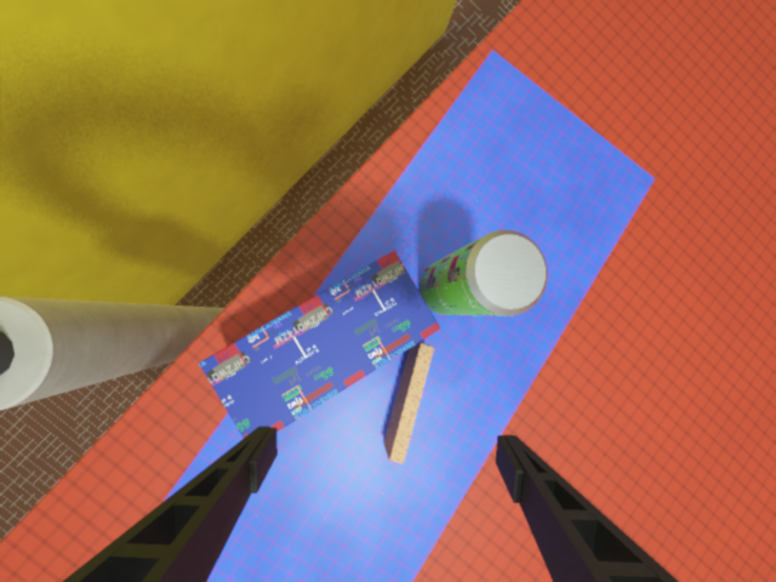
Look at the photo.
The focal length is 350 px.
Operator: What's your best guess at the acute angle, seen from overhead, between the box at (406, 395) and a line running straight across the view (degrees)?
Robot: about 74°
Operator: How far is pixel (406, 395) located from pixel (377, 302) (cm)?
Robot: about 9 cm
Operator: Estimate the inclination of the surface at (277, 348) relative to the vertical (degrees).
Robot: about 90°
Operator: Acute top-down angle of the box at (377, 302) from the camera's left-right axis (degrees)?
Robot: about 31°
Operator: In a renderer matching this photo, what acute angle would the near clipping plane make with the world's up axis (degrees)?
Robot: about 81°
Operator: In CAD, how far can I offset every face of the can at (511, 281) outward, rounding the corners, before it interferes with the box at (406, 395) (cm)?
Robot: about 3 cm
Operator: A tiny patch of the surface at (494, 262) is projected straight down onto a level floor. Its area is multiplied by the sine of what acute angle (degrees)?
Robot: about 90°
